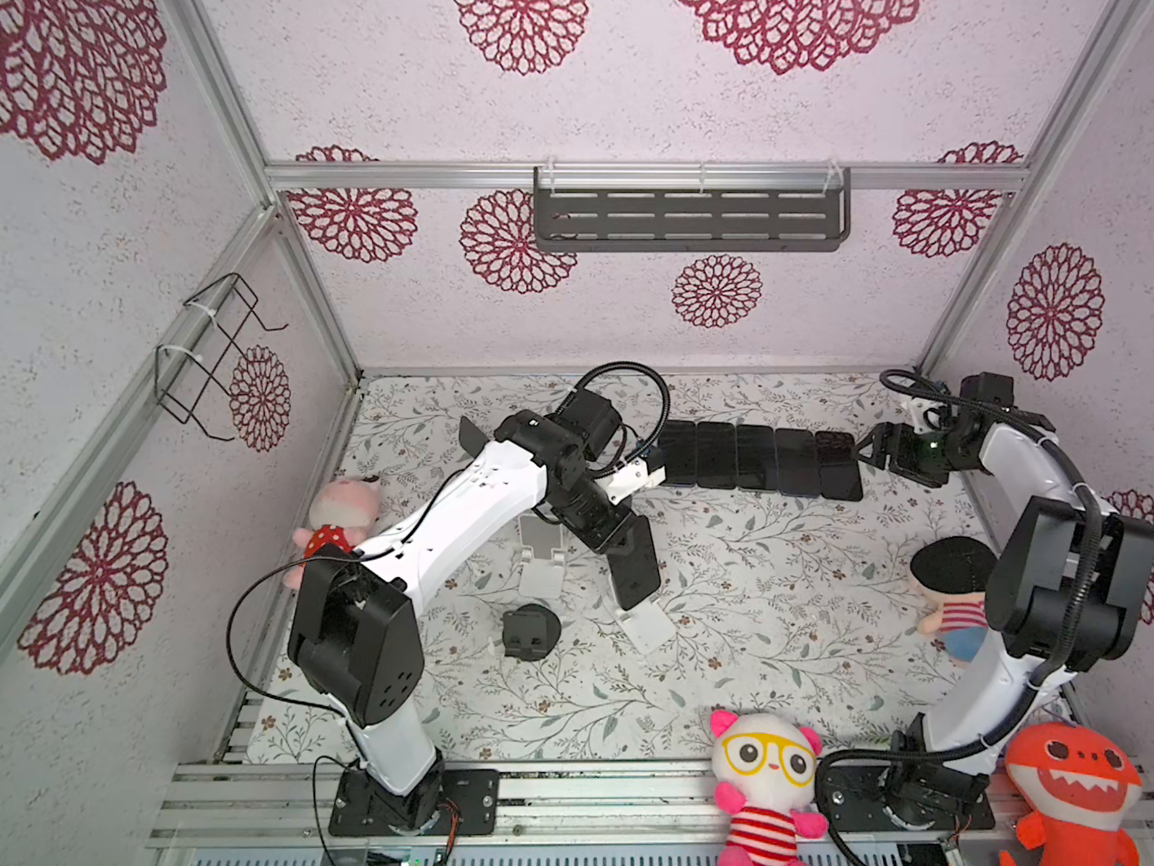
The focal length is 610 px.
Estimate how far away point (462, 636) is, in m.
0.895
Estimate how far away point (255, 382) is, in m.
0.960
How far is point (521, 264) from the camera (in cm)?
109.7
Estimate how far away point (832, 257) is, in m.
1.097
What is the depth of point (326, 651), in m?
0.478
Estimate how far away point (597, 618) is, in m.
0.912
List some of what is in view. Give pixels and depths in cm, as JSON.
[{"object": "blue-edged black phone", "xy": [797, 459], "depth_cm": 110.4}, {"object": "black round phone stand", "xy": [533, 632], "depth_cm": 85.1}]
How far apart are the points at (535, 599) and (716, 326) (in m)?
0.638
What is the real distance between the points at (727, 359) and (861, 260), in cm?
31.7
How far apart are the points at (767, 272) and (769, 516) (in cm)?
44.6
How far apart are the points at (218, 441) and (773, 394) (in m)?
0.932
